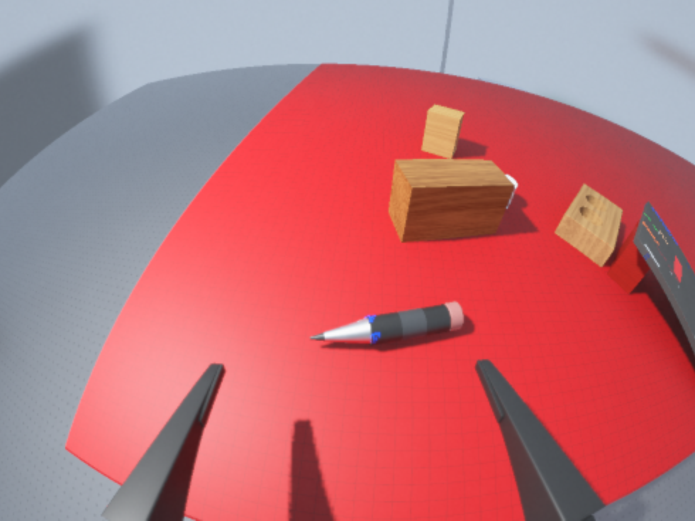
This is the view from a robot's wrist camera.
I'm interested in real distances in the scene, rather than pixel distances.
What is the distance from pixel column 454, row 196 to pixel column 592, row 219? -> Around 18.9 cm.
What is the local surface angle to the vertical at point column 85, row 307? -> Around 90 degrees.
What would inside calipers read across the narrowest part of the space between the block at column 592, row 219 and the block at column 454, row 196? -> Around 7.6 cm.
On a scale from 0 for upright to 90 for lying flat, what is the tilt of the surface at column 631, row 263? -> Around 0 degrees.
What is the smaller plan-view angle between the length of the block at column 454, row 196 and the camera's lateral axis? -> Around 9 degrees.
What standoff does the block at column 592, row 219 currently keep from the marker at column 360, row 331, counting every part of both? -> Around 16.5 cm.
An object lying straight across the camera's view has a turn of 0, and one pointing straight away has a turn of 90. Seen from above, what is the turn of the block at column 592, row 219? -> Around 39 degrees.
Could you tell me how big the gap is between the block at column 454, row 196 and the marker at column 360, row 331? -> Around 6.8 cm.
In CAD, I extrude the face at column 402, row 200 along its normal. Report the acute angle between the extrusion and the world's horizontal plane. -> Around 1 degree.
